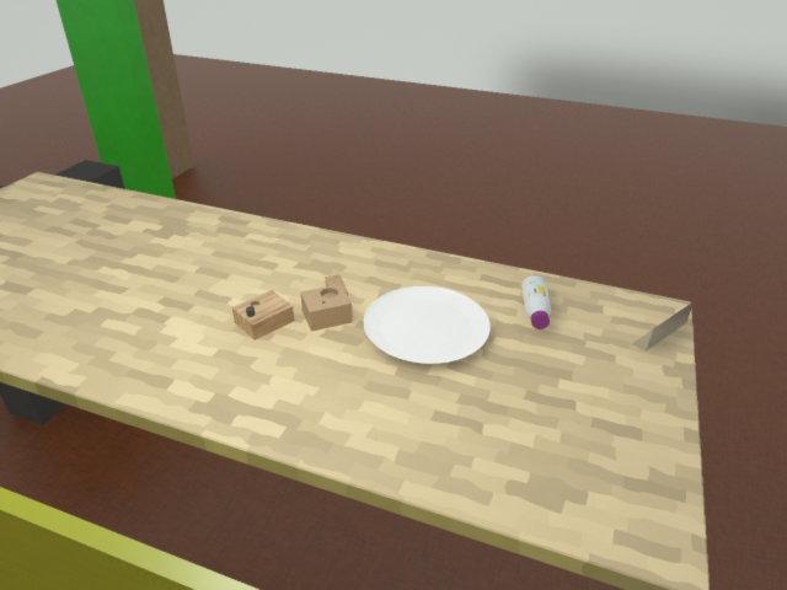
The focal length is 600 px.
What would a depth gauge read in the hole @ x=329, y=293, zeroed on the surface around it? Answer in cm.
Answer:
approximately 1.1 cm
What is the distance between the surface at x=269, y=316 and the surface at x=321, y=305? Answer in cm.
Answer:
approximately 8.6 cm
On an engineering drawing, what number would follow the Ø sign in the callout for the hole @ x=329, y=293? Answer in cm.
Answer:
approximately 3.1 cm
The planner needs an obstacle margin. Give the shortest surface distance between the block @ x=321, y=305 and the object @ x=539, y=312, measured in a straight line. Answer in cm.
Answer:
approximately 29.6 cm
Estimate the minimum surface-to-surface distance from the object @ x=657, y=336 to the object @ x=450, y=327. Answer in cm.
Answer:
approximately 23.4 cm
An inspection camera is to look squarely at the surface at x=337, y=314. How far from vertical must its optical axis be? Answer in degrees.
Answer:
approximately 90°
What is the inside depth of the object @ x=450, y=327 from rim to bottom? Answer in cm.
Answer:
approximately 1.3 cm
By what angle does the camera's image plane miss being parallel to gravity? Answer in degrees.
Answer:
approximately 35°
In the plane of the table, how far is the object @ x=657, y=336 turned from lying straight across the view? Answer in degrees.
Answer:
approximately 39°
